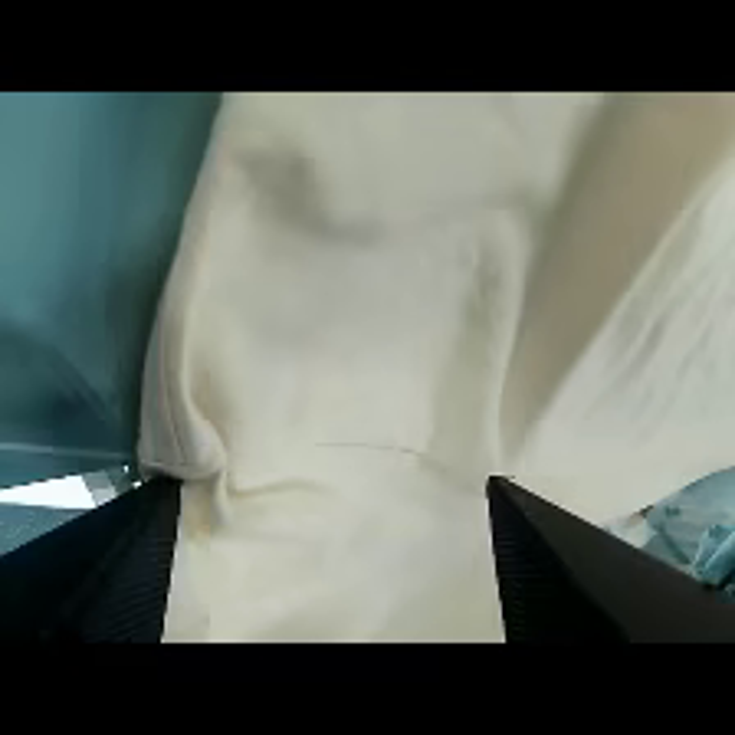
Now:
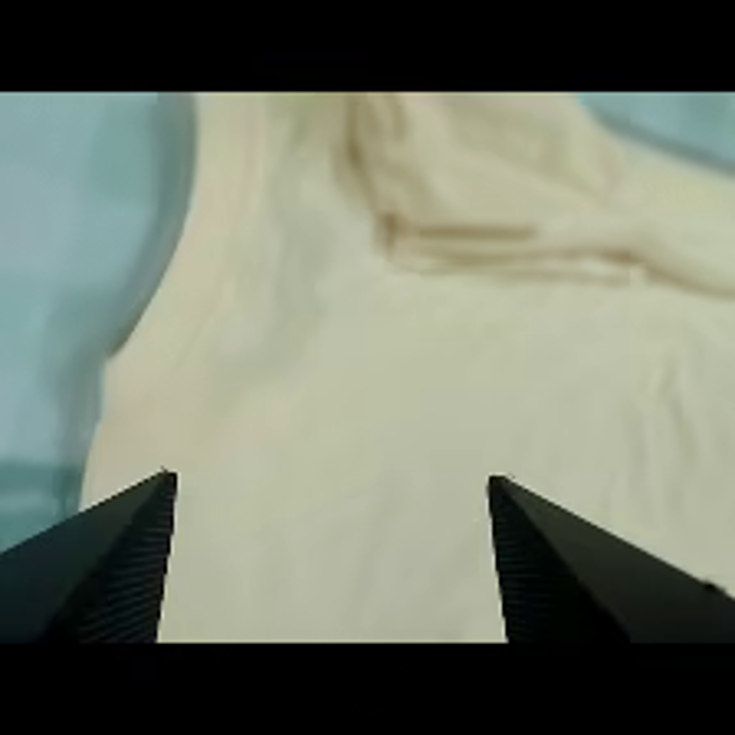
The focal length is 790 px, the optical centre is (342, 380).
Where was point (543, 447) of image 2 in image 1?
out of view
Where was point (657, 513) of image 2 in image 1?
out of view
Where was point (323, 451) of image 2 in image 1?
out of view
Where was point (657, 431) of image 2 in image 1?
out of view
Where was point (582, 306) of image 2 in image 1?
out of view
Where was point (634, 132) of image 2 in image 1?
out of view
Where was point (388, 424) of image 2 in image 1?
out of view
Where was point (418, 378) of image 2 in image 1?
out of view
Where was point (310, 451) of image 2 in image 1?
out of view
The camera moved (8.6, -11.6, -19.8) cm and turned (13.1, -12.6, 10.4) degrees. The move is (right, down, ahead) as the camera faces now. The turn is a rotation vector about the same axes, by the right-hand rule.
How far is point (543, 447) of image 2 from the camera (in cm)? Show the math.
In image 1: out of view, so can't triangulate
Depth by eye ≈ 44.8 cm
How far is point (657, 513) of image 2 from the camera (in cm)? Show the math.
In image 1: out of view, so can't triangulate
Depth by eye ≈ 52.8 cm
